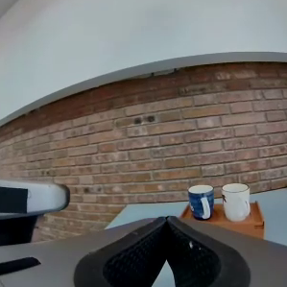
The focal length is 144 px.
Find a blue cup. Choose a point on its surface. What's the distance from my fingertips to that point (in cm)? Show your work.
Where the fingertips would meet: pixel (154, 215), depth ≈ 10.7 cm
Blue cup: pixel (201, 201), depth ≈ 37.6 cm
Forward = object depth - fingertip depth = 37.6 - 10.7 = 26.9 cm
Right of the fingertips ≈ 10.9 cm
Down from the fingertips ≈ 9.7 cm
Straight-line distance = √(forward² + right² + down²) = √(26.9² + 10.9² + 9.7²) = 30.6 cm
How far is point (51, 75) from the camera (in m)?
0.654
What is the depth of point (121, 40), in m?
0.578
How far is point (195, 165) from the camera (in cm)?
68.7
